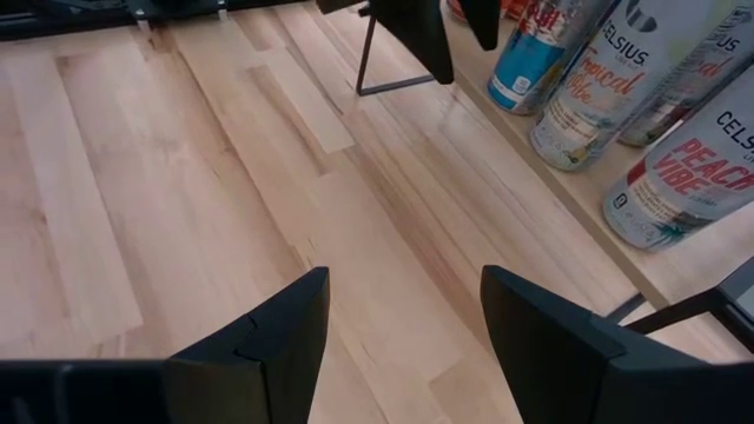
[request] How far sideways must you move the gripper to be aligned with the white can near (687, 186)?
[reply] Best guess: 175 mm to the right.
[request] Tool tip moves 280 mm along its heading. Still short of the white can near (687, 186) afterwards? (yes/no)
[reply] no
